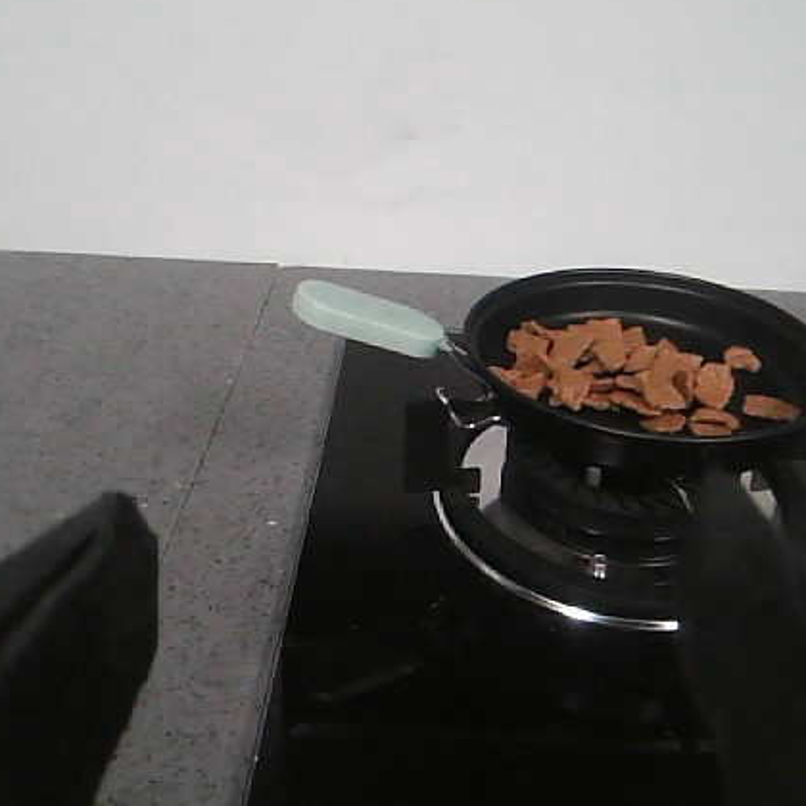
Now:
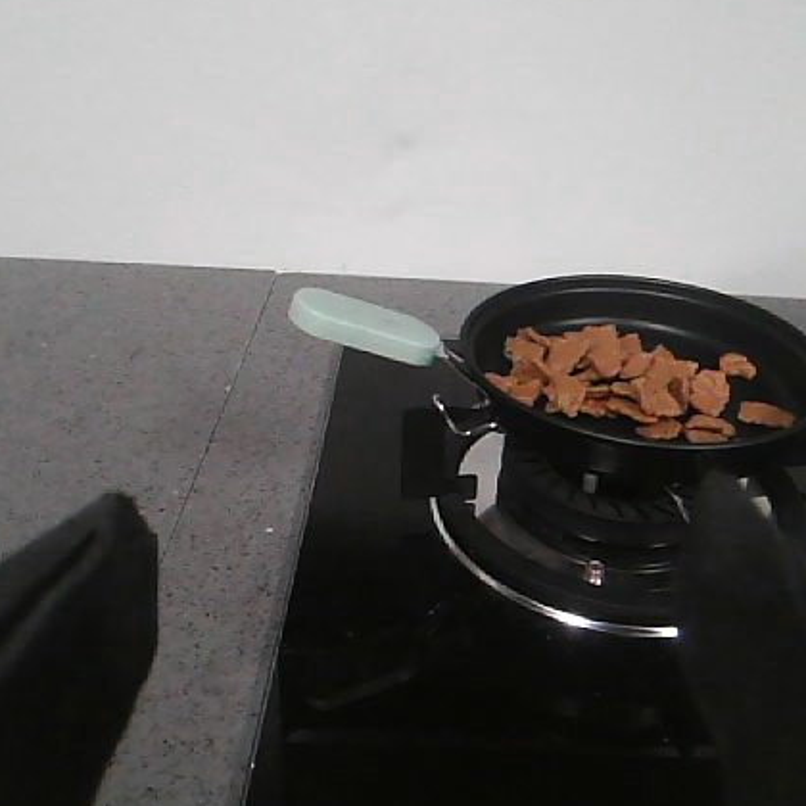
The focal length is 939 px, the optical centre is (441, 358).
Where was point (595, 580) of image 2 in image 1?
[599, 573]
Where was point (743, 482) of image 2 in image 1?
[747, 476]
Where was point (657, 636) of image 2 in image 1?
[660, 629]
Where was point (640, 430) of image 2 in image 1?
[644, 423]
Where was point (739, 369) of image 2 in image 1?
[744, 363]
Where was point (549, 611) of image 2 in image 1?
[553, 604]
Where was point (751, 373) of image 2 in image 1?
[756, 366]
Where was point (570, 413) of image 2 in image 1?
[574, 406]
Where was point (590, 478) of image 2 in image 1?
[593, 472]
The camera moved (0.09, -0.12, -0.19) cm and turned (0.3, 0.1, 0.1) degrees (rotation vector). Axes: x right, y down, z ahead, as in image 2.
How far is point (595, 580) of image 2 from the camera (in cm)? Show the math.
Match in image 1: (599, 573)
Lens distortion: small
With the camera's turn undone = (599, 573) rotated by (-0.3, -0.1, -0.1) degrees = (598, 578)
Disparity in x = 598 - 595 = 3 px, too small to triangulate
Depth ≈ 40.0 cm
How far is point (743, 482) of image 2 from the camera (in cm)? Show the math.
Match in image 1: (747, 476)
Lens distortion: small
With the camera's turn undone = (747, 476) rotated by (-0.3, -0.1, -0.1) degrees = (746, 480)
Disparity in x = 746 - 743 = 3 px, too small to triangulate
Depth ≈ 46.4 cm
